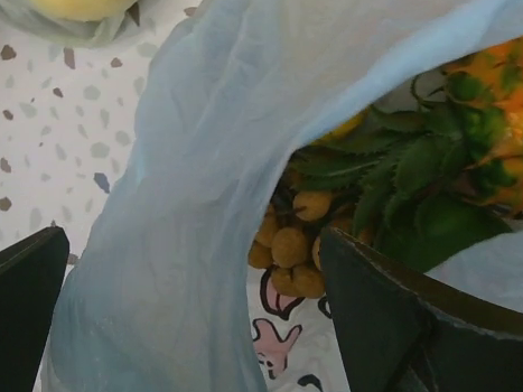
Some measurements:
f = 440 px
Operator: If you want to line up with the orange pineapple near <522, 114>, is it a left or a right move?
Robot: right
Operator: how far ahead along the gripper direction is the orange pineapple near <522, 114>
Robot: 2.2 in
